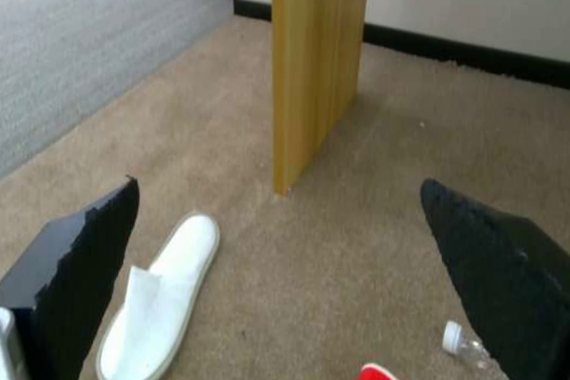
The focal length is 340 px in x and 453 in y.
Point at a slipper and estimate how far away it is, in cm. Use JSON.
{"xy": [142, 339], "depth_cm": 46.8}
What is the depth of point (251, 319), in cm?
51.7
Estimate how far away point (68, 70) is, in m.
1.120
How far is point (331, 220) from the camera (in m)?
0.633
